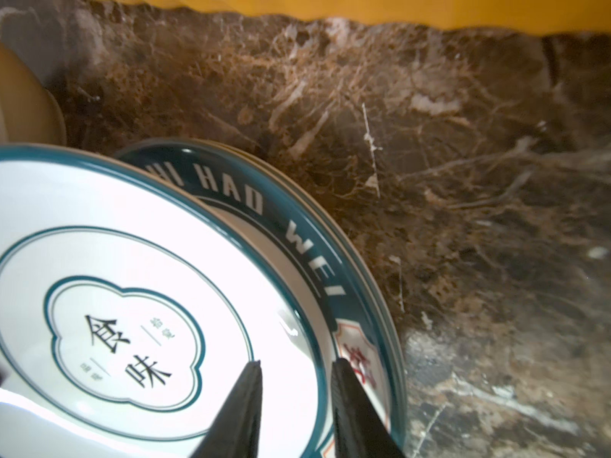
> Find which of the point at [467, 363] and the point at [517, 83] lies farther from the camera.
The point at [467, 363]
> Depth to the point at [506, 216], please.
3.6 in
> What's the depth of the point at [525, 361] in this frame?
3.9 in
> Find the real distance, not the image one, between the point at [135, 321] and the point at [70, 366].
2.2 in
